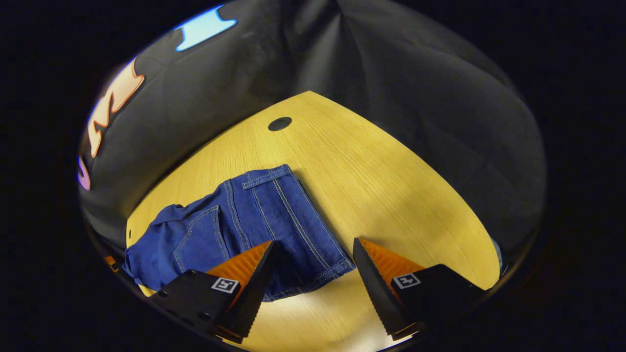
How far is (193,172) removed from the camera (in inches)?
12.00

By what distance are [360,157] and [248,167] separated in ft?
0.62

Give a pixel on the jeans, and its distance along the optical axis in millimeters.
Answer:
(254, 220), 163 millimeters

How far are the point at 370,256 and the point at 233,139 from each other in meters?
0.38

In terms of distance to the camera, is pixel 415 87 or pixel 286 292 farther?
pixel 415 87

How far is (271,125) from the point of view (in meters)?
0.33

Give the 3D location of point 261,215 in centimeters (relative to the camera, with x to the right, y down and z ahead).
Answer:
(-5.7, 4.5, 16.3)

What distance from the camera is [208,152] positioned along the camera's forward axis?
0.34m

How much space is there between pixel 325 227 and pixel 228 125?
41.3cm

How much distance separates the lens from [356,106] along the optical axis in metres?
0.56

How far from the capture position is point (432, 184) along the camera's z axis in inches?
6.44

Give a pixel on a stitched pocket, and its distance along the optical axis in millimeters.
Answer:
[195, 239], 151 millimeters

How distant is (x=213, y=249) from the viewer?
14.3cm

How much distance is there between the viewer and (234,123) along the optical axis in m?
0.39

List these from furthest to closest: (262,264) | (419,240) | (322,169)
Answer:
(322,169) > (419,240) > (262,264)

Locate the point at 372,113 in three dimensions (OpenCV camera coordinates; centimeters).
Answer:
(23.9, -30.5, 54.9)

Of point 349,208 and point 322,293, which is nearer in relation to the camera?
point 322,293

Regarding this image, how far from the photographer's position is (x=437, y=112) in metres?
0.32

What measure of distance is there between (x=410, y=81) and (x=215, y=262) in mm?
649
